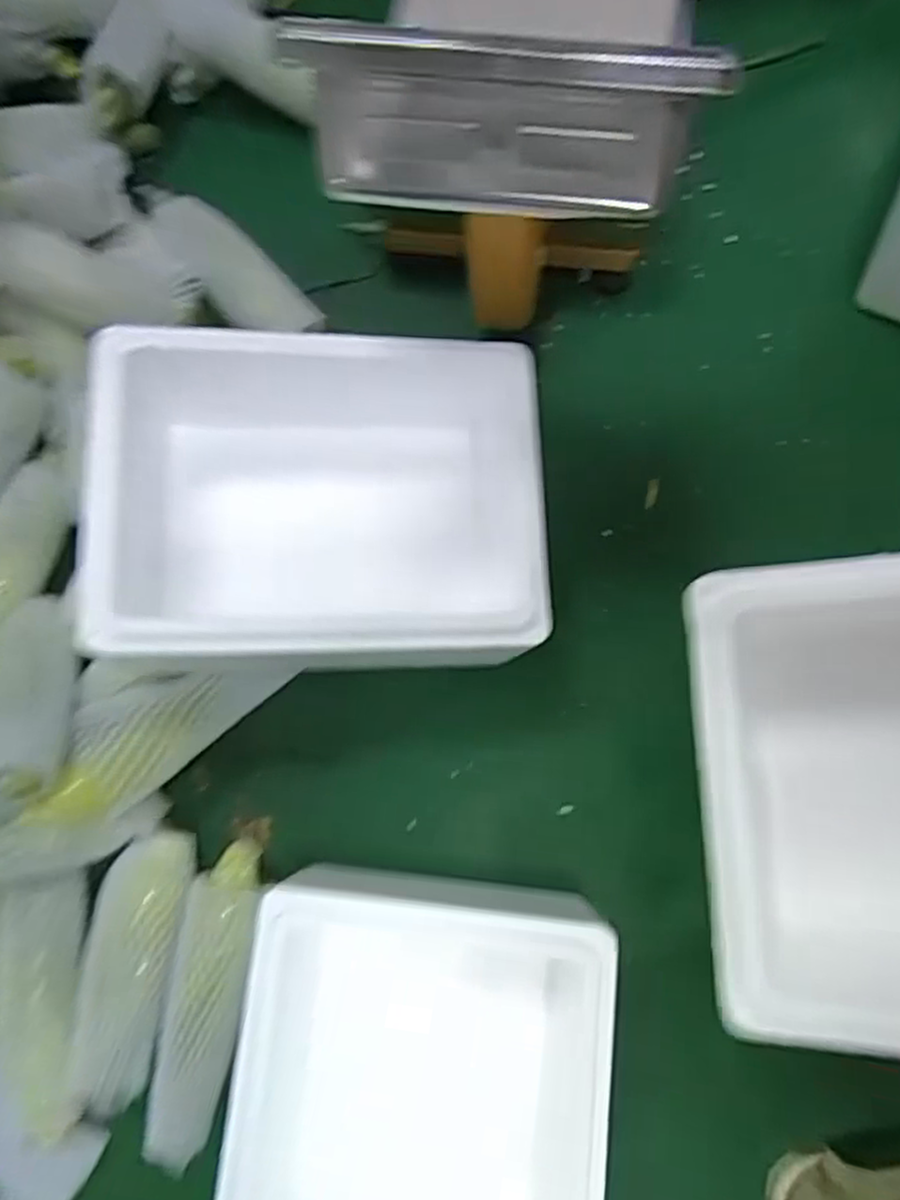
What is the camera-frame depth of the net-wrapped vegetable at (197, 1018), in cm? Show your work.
Opposite edges: (243, 824), (181, 1172)
Actual span across the line of sight ≈ 30.3 cm
Span in the image = √((243 − 181)² + (1172 − 824)²) = 353 px
Focal length ≈ 750 px
Depth = focal length × actual span / span in the image = 750 × 30.3 / 353 = 64.4 cm
